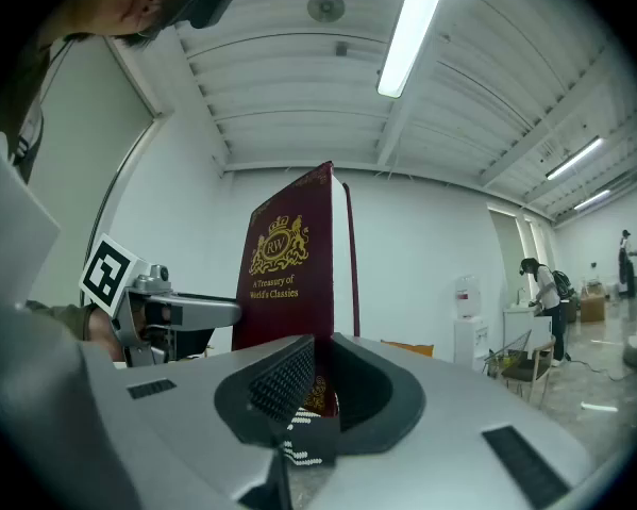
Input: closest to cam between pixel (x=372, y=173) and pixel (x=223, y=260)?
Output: pixel (x=223, y=260)
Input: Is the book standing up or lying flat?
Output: The book is standing upright.
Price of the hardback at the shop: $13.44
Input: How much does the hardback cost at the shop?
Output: The hardback costs $13.44.
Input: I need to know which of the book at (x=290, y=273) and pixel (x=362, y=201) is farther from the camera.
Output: pixel (x=362, y=201)
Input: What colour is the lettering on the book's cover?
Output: Gold
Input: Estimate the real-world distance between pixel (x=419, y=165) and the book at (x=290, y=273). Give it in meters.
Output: 2.39 m
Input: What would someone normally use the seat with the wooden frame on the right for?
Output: Sitting on
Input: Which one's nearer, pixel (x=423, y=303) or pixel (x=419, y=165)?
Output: pixel (x=423, y=303)
